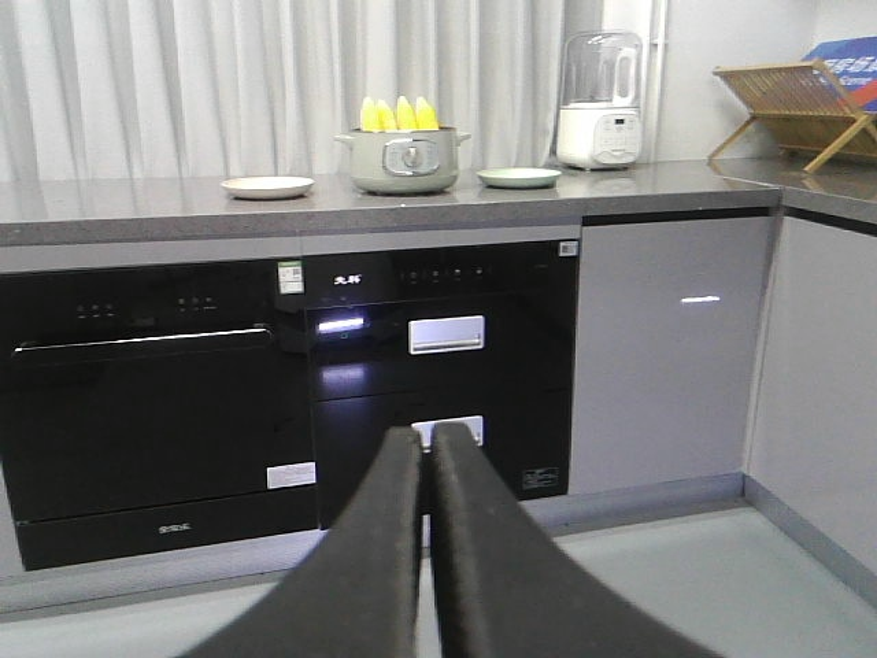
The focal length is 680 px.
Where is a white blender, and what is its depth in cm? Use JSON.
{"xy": [598, 117], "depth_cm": 179.6}
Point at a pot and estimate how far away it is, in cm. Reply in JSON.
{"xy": [391, 161], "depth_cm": 139.5}
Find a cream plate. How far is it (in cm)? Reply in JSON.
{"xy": [254, 185], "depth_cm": 151.1}
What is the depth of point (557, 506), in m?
1.670
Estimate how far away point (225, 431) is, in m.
1.376
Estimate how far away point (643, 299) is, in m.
1.504
